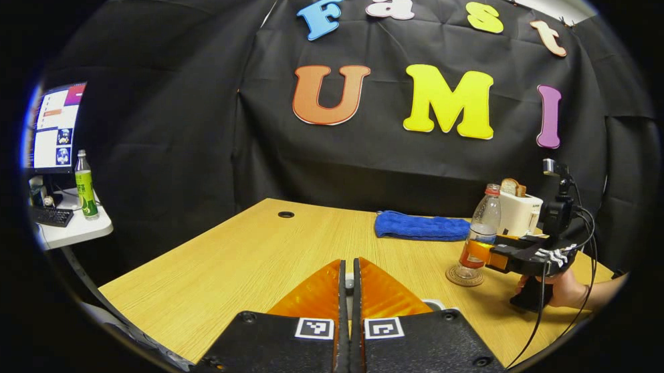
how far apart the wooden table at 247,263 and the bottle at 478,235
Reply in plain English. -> In the real scene, the wooden table at 247,263 and the bottle at 478,235 are separated by 436 mm, point to point.
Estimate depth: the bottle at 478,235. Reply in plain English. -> The z-distance from the camera to the bottle at 478,235 is 312 mm.
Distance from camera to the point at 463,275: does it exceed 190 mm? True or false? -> true
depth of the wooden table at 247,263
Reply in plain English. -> The photo places the wooden table at 247,263 at a depth of 369 mm.
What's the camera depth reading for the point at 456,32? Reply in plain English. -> The camera sees the point at 456,32 at a depth of 551 mm.
